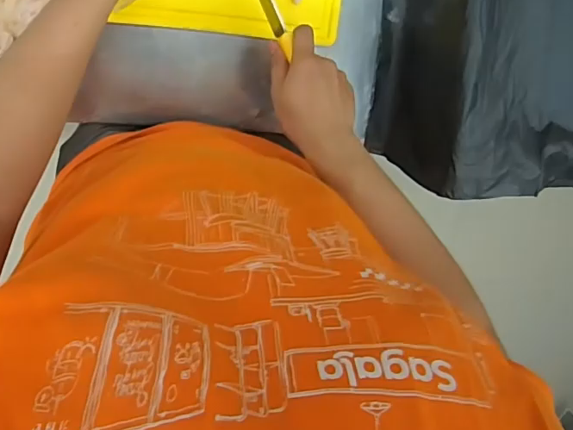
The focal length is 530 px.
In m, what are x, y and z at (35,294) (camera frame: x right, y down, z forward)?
(-0.118, 0.041, 0.233)

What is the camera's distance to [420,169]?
666 millimetres

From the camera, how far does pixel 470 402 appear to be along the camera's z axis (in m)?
0.251

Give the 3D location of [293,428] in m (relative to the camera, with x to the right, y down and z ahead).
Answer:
(0.008, 0.093, 0.220)

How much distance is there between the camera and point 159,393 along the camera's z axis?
21.9cm

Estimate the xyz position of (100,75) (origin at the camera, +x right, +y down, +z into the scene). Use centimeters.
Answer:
(-23.1, -17.6, 61.9)

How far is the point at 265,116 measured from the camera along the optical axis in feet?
2.272

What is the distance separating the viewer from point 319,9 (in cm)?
63.4

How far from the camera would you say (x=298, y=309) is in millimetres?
288

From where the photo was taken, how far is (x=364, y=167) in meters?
0.535

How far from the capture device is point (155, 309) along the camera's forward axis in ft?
0.833

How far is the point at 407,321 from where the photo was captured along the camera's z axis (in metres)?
0.286

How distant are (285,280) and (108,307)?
10.7cm

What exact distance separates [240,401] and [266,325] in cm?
5.7
